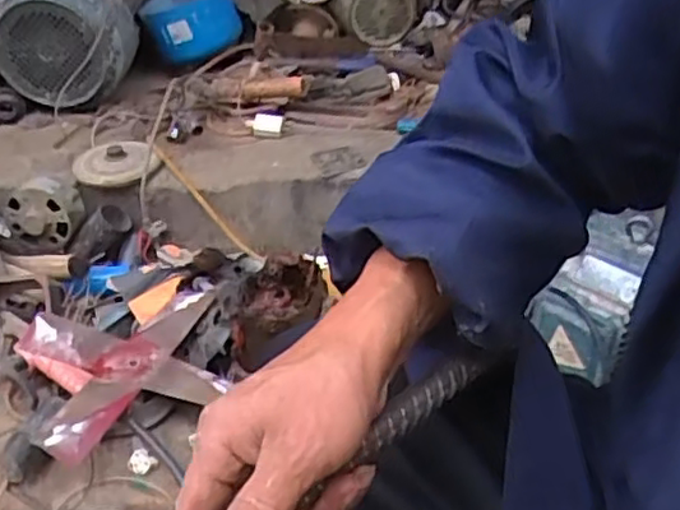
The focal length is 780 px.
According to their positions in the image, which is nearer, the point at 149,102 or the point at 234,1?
the point at 149,102

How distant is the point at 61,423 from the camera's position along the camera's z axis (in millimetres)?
933

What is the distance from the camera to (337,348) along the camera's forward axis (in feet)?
1.235

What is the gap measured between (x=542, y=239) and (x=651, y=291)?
11.6 centimetres

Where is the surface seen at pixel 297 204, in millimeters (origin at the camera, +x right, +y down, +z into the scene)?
(-71, -85, 1326)

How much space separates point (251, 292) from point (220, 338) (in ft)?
0.278

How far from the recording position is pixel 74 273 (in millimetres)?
1206

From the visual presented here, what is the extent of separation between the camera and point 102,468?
101.7 cm

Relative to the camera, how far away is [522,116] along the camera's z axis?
43.6 cm

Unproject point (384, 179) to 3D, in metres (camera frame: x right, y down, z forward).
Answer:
(0.025, -0.043, 0.441)

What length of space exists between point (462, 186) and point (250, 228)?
3.090 ft

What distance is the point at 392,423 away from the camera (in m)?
0.424

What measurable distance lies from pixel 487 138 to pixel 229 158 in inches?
38.15

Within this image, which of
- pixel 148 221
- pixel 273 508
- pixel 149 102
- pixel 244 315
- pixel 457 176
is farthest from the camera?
pixel 149 102

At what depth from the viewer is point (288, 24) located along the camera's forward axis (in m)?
1.689

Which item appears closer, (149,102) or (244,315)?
(244,315)

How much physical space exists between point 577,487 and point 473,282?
0.555 feet

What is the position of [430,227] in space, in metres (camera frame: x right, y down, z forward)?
(0.046, -0.014, 0.400)

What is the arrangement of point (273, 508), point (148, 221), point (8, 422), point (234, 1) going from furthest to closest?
point (234, 1)
point (148, 221)
point (8, 422)
point (273, 508)

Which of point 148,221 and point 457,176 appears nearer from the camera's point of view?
point 457,176

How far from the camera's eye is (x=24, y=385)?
1071 mm

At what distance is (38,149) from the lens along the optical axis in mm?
1435

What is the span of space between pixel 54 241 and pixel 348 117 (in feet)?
1.882
